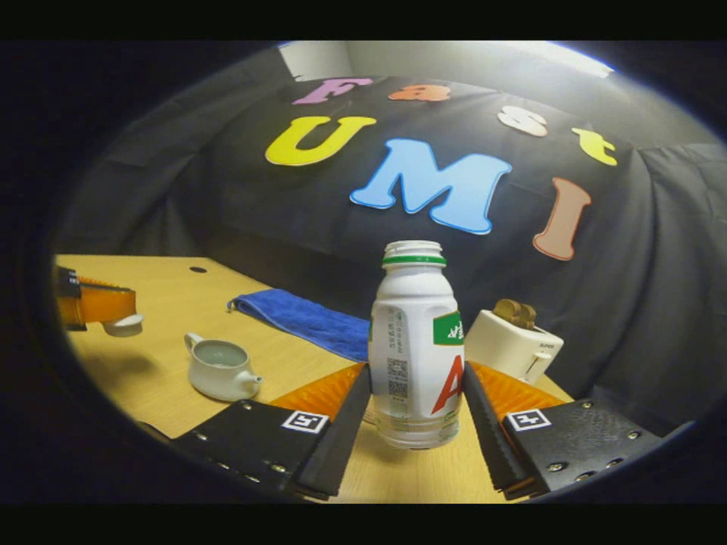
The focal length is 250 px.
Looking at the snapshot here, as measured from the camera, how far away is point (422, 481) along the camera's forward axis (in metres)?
0.140

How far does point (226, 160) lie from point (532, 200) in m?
0.972

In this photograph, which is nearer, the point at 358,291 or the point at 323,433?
the point at 323,433

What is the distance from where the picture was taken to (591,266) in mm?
482

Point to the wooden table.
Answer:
(157, 303)

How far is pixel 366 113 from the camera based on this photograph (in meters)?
0.652

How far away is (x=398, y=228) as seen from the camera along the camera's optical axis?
0.624 m

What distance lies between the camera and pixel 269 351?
35.1cm

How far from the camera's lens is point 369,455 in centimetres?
17.4

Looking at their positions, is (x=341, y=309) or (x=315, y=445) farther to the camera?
(x=341, y=309)

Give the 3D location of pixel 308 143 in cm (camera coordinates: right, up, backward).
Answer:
(-19.1, 48.1, -70.3)

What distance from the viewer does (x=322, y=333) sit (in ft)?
1.505

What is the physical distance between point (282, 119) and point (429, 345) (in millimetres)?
960

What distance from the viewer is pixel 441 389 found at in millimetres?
114

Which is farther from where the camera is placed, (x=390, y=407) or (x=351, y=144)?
(x=351, y=144)

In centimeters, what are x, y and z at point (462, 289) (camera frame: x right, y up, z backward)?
(24.4, -4.4, -58.2)

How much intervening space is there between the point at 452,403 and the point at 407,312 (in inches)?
2.67

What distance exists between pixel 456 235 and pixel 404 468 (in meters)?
0.564
